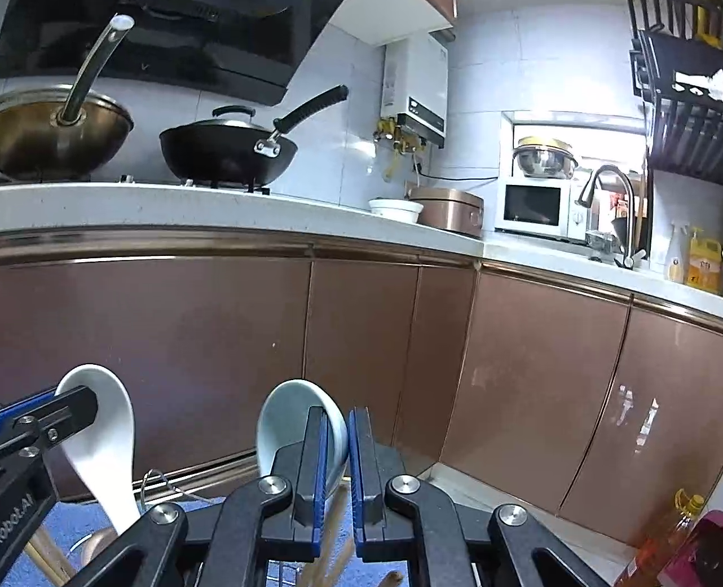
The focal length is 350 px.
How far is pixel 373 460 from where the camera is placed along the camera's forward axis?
0.294ft

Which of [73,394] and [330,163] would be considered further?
[330,163]

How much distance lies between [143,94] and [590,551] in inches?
71.47

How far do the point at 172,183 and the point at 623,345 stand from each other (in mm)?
1255

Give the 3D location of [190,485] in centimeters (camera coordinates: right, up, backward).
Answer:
(-24.3, -27.2, -39.9)

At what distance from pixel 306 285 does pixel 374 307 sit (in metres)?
0.17

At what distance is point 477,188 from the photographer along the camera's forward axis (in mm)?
1511

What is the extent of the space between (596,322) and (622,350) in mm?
103

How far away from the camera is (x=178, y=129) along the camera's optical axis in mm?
581

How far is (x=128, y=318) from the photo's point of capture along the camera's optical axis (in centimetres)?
32.8

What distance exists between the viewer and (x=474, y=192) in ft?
4.99

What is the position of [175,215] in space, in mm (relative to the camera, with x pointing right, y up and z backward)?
(-208, 93, -347)

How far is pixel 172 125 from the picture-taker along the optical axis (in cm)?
78.5

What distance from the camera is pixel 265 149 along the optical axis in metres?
0.63

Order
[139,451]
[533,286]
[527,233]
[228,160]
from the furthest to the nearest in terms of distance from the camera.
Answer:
[527,233] → [533,286] → [228,160] → [139,451]

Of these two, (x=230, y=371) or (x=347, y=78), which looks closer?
(x=230, y=371)

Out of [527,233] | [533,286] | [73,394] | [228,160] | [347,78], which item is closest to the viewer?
[73,394]

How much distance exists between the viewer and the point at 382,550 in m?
0.06

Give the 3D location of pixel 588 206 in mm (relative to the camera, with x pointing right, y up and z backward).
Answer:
(760, 307, -959)

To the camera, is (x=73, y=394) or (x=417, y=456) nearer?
(x=73, y=394)

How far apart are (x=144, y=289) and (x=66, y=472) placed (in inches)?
10.17

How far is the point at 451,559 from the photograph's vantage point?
50 mm

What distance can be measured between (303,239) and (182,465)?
37.3 cm
